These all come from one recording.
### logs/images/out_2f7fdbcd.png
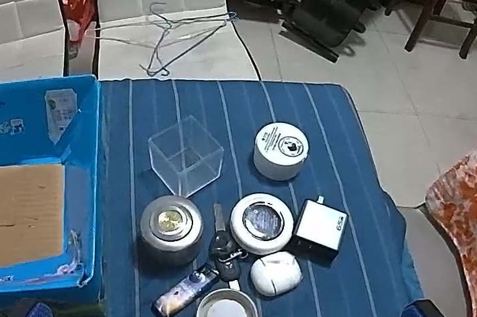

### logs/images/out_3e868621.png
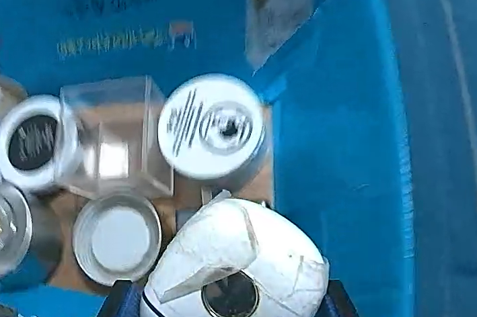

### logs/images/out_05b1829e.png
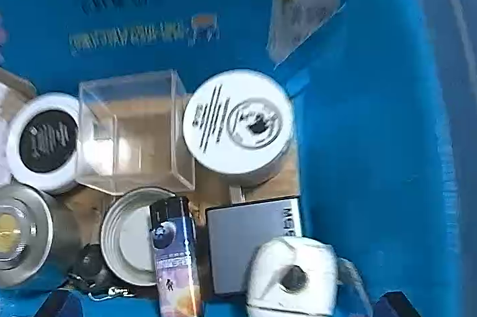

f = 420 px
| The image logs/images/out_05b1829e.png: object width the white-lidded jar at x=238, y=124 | 7.0cm. |
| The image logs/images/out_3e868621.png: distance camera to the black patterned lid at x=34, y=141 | 28.8cm. |
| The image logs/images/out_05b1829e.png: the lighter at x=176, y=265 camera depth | 23.5cm. |
